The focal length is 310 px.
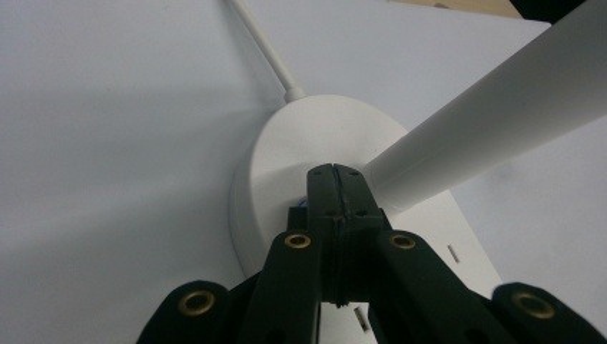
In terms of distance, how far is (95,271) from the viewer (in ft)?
0.330

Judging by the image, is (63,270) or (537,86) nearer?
(537,86)

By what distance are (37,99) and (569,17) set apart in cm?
16.1

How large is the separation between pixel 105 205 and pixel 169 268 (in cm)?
3.2

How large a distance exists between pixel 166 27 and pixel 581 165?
1.270ft

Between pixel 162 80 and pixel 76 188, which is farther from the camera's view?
pixel 162 80

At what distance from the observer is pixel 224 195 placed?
5.14 inches

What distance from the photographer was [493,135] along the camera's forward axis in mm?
75

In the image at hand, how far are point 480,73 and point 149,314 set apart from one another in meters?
0.324

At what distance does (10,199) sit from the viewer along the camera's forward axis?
9.9 cm

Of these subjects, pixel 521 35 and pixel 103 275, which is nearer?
pixel 103 275

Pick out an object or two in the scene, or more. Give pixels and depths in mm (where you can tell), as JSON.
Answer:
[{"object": "thin white cord", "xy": [265, 49]}, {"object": "white tube", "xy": [494, 122], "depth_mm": 73}]

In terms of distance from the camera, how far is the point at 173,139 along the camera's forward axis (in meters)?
0.131

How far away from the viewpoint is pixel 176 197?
0.400 ft

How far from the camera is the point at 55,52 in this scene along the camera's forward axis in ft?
0.409

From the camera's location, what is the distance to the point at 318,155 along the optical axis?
0.122 meters

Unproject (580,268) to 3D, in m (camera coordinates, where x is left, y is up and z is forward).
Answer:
(-0.207, -0.072, 0.231)

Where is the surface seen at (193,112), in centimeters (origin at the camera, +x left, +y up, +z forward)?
(5.0, 2.7, 14.1)
